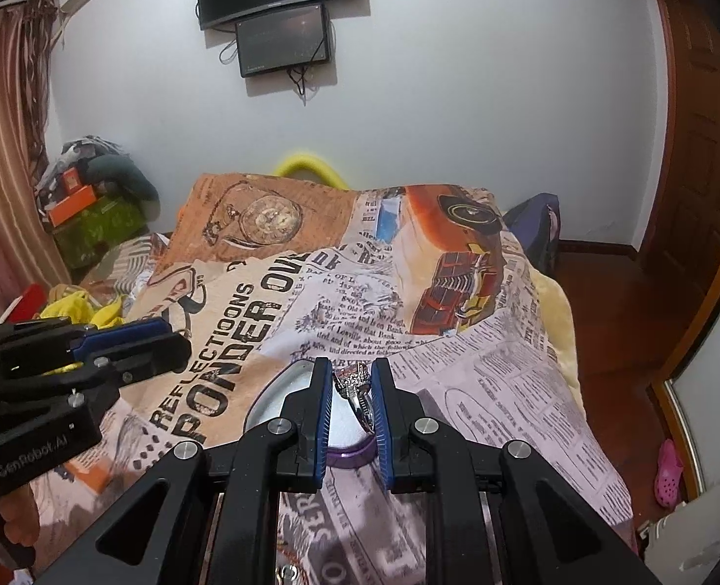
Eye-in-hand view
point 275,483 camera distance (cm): 6.3
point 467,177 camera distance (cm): 129.4
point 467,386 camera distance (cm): 24.3
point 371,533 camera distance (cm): 15.0
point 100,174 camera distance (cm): 101.7
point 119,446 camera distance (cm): 17.8
